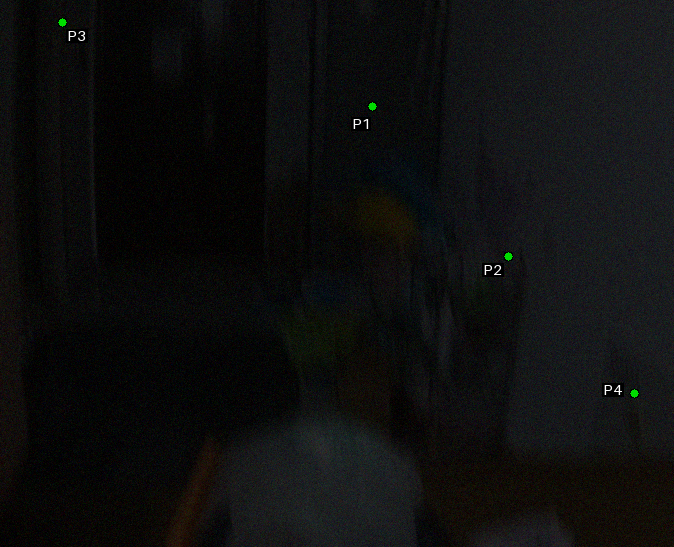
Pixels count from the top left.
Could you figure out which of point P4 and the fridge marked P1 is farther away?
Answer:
The fridge marked P1
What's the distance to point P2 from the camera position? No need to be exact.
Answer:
1.9 meters
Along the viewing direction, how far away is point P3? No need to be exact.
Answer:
3.5 meters
